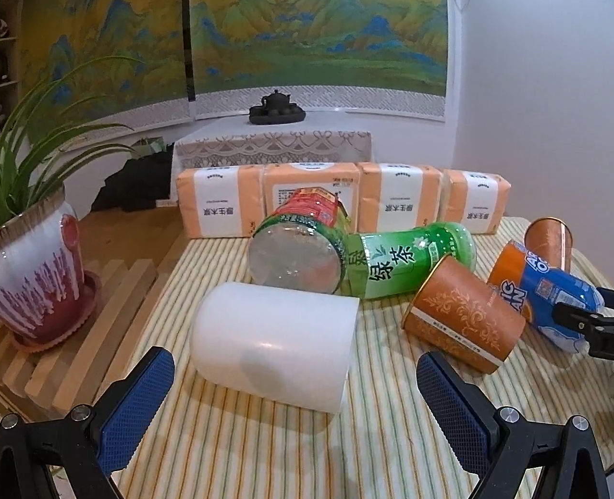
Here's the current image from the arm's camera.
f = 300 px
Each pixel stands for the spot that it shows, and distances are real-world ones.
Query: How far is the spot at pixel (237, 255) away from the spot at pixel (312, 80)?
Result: 145.5 cm.
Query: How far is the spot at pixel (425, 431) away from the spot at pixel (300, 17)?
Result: 175.2 cm.
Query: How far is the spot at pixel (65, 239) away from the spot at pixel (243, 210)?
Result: 21.1 cm.
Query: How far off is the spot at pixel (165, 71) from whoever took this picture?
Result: 133.6 cm.
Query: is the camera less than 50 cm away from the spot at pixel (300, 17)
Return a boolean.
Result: False
